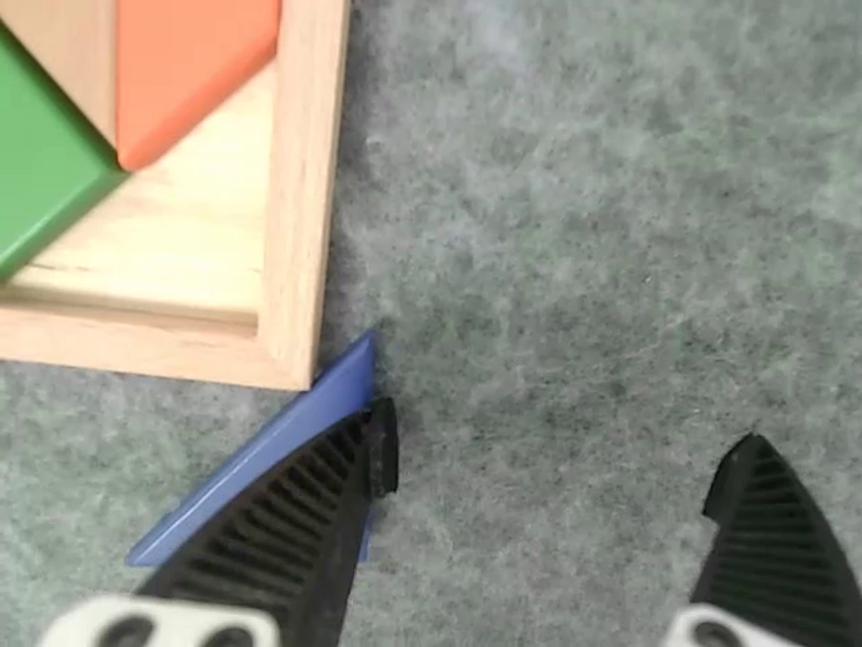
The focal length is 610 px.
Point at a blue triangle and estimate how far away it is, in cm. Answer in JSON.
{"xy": [342, 390], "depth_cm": 12.2}
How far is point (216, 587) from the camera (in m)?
0.08
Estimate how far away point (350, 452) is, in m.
0.11
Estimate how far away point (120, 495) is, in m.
0.13
